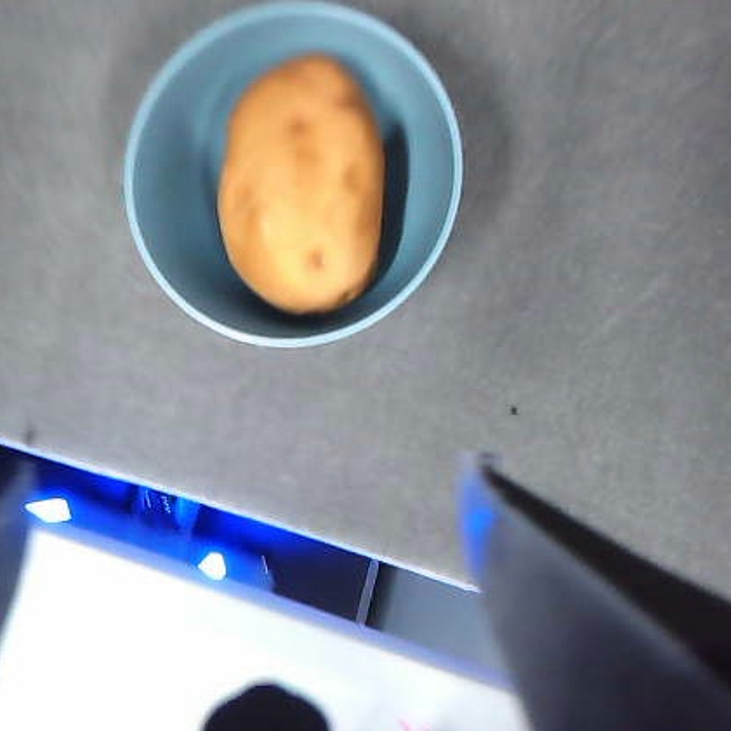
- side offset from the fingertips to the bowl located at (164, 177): 35 millimetres to the left
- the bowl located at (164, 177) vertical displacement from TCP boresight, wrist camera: 18 millimetres up
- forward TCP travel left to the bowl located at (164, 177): 189 millimetres
